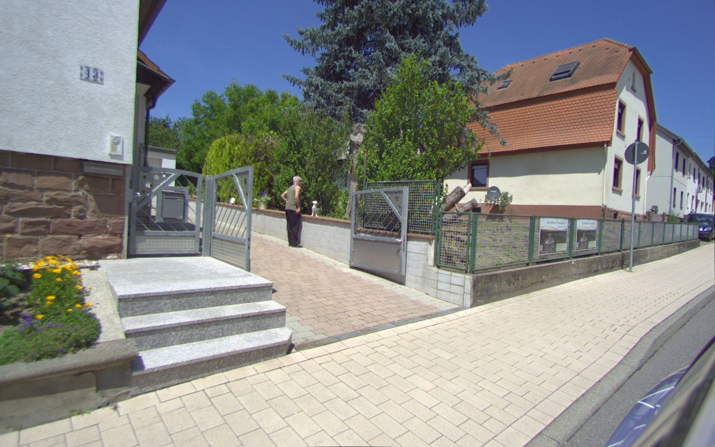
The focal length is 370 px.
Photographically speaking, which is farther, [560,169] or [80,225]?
[560,169]

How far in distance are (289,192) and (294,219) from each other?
2.11 ft

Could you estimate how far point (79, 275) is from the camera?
329 cm

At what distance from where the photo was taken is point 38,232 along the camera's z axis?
4.12 m

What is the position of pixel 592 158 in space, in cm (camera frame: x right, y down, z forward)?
(1158, -283, 1787)

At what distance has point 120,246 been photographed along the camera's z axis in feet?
15.3

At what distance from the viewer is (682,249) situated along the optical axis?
16.2 meters

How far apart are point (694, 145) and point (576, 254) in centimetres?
3315

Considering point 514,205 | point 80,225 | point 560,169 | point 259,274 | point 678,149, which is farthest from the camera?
point 678,149

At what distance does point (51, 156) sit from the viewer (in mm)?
4184

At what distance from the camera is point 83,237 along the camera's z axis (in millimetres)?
4401

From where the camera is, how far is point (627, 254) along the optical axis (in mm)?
10609

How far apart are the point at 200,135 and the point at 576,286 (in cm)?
3287

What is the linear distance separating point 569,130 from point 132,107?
19664 millimetres

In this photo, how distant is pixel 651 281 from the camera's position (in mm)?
8388

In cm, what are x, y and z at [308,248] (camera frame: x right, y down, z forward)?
(-103, 64, 856)

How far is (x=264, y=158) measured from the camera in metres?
12.1

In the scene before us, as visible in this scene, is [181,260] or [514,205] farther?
[514,205]

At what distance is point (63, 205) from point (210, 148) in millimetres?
9819

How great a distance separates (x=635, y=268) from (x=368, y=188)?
812 centimetres

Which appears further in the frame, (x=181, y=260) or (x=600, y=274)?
(x=600, y=274)

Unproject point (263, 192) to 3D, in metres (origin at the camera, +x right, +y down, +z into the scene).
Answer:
(-2.52, -0.73, 10.50)

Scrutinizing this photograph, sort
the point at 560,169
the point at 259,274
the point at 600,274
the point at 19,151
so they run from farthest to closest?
the point at 560,169
the point at 600,274
the point at 259,274
the point at 19,151
